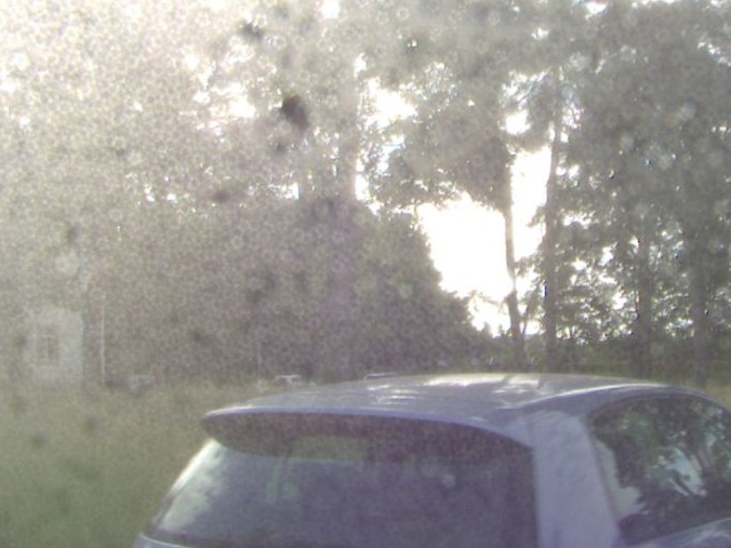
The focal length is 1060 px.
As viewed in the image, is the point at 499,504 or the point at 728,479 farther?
the point at 728,479

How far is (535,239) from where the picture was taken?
175ft

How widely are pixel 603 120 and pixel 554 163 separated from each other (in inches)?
1754

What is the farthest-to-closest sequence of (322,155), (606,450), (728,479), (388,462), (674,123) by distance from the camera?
(322,155), (674,123), (728,479), (606,450), (388,462)

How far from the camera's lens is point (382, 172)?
22.9 m

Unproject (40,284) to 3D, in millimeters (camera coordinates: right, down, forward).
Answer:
(-8158, 292, 27269)

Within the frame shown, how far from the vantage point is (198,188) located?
160ft

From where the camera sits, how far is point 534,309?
51408 mm

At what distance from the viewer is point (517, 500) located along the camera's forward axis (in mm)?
2743

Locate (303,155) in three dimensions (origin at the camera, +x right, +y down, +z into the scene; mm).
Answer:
(-1234, -2332, 22227)

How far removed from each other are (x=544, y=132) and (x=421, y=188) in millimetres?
13484

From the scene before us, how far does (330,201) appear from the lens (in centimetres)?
2272

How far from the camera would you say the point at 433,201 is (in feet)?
68.6

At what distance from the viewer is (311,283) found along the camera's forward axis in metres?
23.9

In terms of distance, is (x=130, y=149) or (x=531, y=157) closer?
(x=531, y=157)

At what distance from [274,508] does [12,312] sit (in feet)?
93.6

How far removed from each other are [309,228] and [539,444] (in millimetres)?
19154

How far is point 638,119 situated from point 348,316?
15679 millimetres

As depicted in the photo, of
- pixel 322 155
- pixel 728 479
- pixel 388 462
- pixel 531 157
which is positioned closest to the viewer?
pixel 388 462

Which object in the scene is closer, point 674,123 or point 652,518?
point 652,518

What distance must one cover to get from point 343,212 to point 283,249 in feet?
5.05

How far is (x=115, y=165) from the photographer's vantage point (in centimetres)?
2283

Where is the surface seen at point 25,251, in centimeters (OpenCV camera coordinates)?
(-864, -50, 2772)
